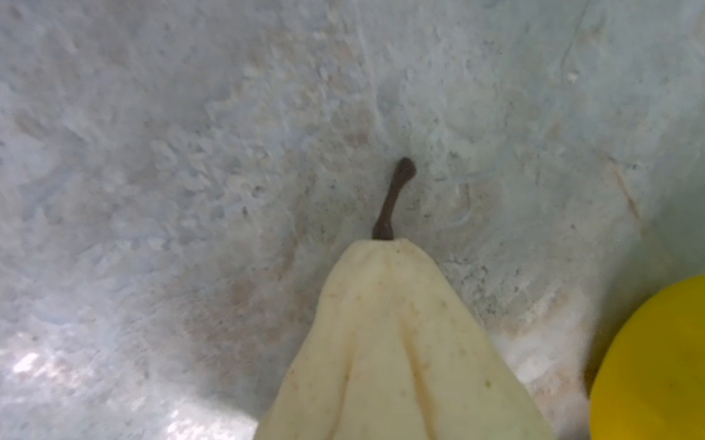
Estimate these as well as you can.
I'd like the distance from the camera to pixel 689,10.
[1] 2.4 in
[2] 5.8 in
[3] 3.7 in
Answer:
3
I'd like the distance from the camera to pixel 609,286.
[1] 4.4 in
[2] 8.2 in
Answer:
1
I'd like the distance from the camera to pixel 692,369.
[1] 6.1 in
[2] 3.2 in
Answer:
2
